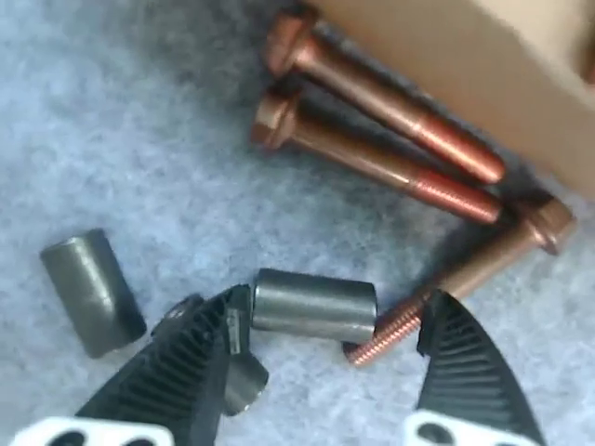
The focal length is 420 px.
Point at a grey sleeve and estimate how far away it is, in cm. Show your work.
Location: (314, 305)
Opposite edges: (253, 297), (376, 314)
Apparent size = √((376 − 253)² + (314 − 297)²) = 124 px
True size ≈ 3.3 cm
Depth = focal length × true size ÷ apparent size = 420 × 3.3 ÷ 124 = 11.2 cm
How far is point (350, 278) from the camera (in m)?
0.123
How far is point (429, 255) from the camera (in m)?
0.121
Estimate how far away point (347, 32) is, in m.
0.103
